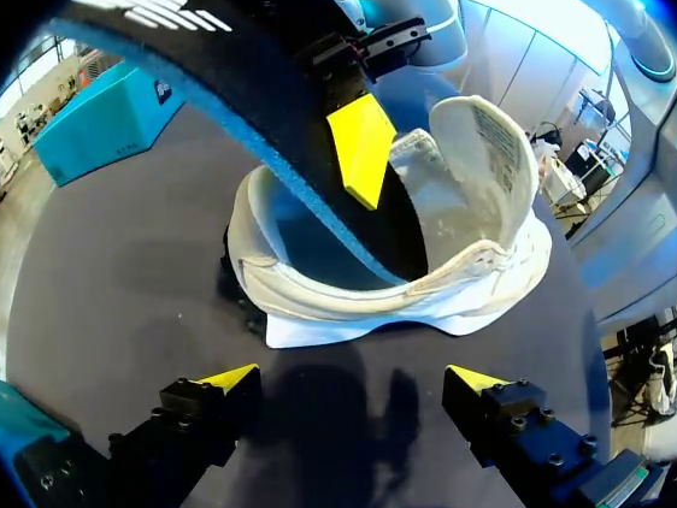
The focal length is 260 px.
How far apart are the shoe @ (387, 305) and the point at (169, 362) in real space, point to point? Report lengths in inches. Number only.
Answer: 7.2
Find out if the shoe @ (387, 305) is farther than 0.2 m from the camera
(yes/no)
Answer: No
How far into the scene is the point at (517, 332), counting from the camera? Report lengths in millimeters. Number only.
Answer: 198
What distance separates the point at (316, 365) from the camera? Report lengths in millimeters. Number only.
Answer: 176
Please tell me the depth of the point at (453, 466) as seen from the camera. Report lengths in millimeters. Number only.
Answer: 134
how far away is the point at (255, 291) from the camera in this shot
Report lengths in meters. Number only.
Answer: 0.120
